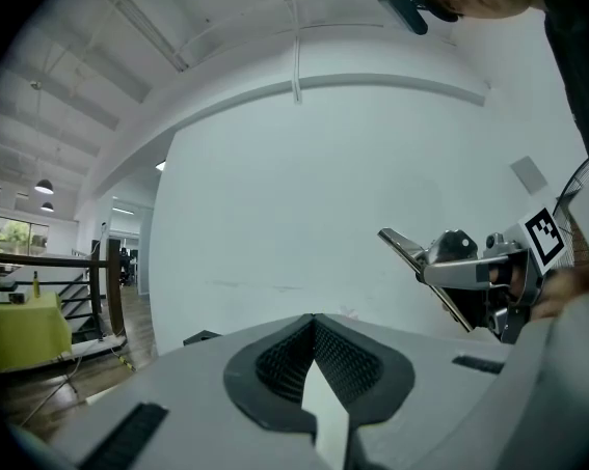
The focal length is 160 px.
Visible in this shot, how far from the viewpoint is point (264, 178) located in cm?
71.3

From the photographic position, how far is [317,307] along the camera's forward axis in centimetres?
56.8

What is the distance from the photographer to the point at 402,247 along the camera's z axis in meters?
0.195

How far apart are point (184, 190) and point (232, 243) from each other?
1.746 ft

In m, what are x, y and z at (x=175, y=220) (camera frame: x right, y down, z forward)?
(-0.736, -0.092, 0.852)

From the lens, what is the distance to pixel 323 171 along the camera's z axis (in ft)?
2.107

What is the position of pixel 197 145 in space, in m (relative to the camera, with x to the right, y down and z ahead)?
(-0.659, -0.601, 0.904)

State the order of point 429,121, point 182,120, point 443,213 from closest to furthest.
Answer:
point 443,213
point 429,121
point 182,120

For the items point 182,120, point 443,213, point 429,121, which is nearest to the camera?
point 443,213

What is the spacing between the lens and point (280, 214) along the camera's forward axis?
663mm

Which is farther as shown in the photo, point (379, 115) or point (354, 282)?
point (379, 115)

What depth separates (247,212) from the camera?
709mm

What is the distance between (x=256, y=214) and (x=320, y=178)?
32.1 cm

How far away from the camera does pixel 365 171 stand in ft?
1.955

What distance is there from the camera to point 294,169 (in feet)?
2.229

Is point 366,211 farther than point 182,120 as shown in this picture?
No

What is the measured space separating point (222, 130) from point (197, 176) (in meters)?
0.338

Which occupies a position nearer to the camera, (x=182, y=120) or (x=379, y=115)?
(x=379, y=115)

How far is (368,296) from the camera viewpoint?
1.730 feet

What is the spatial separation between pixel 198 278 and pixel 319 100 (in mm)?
1158

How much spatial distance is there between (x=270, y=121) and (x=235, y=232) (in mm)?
634

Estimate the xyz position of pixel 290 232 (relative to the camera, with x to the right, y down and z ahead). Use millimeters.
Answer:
(-17, -9, 639)

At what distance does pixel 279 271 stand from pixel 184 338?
0.767 m
